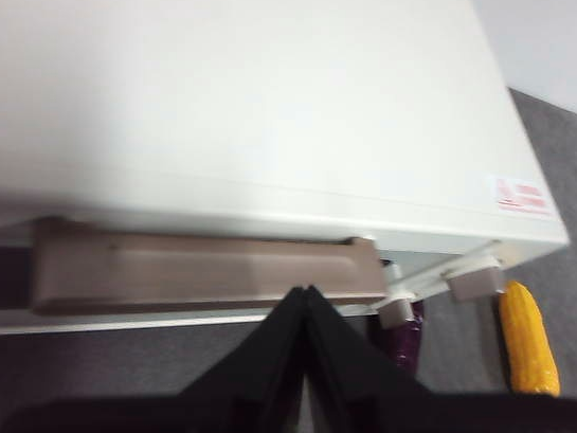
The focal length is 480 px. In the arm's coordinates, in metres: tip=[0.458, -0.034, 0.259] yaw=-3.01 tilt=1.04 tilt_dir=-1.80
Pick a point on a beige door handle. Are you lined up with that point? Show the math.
Beige door handle: pixel (201, 273)
Where the gripper would land if lowered vertically: (245, 356)
Error right in the image ≈ -0.014 m
Error up in the image ≈ 0.029 m
Image right, in the arm's axes = (cos(yaw), sin(yaw)) = (cos(-3.01), sin(-3.01)) = (-0.991, -0.131)
Image up, in the arm's axes = (-sin(yaw), cos(yaw)) = (0.131, -0.991)
Move = error right · image right + error up · image up = -0.014 · (-0.991, -0.131) + 0.029 · (0.131, -0.991) = (0.018, -0.027) m
New position = tip + move = (0.458, -0.034) + (0.018, -0.027) = (0.476, -0.061) m
Distance to move = √(0.018² + (-0.027)²) = 0.032 m
Lined up (within 0.02 m)? 0.032 ≥ 0.02, so no
